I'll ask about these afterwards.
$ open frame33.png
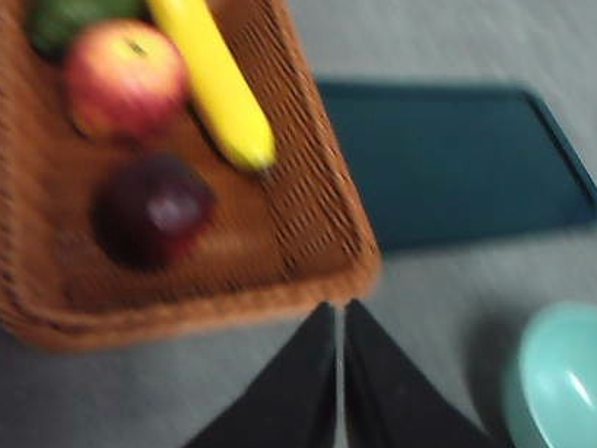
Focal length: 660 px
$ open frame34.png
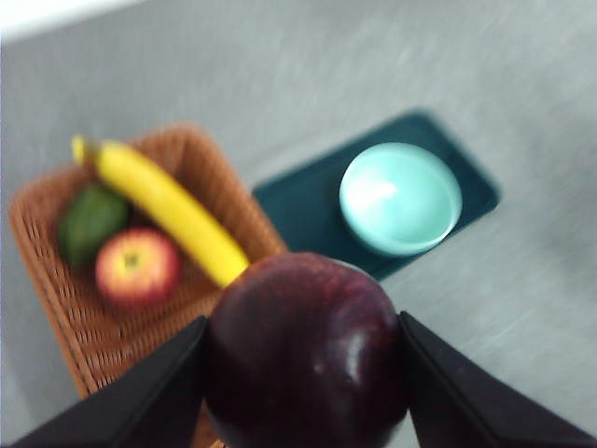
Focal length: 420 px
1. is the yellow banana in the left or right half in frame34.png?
left
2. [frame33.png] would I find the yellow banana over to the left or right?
left
